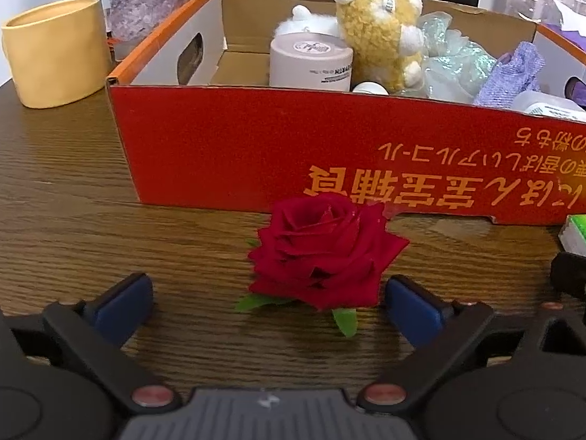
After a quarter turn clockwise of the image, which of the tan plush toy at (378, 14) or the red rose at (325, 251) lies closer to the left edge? the red rose
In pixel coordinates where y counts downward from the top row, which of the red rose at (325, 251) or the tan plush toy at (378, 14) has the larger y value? the red rose
